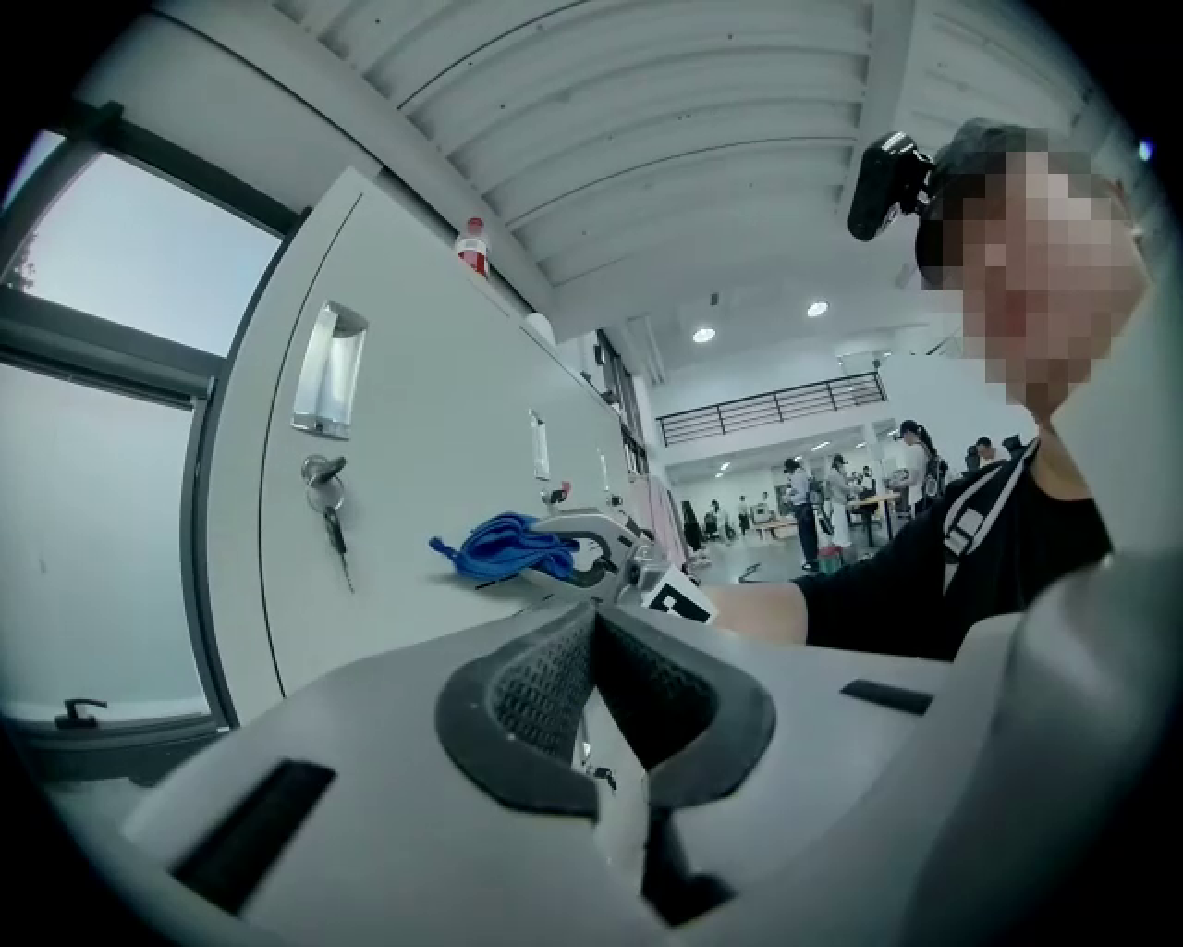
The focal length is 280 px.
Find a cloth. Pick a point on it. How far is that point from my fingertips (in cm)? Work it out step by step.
Where the fingertips would meet: pixel (611, 600), depth ≈ 11.0 cm
Cloth: pixel (494, 548), depth ≈ 24.3 cm
Forward = object depth − fingertip depth = 24.3 − 11.0 = 13.3 cm
Right of the fingertips ≈ -9.7 cm
Down from the fingertips ≈ 1.7 cm
Straight-line distance = √(forward² + right² + down²) = √(13.3² + (-9.7)² + 1.7²) = 16.5 cm
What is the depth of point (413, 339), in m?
0.221
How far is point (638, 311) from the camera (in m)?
1.412
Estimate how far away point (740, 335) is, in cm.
491.8
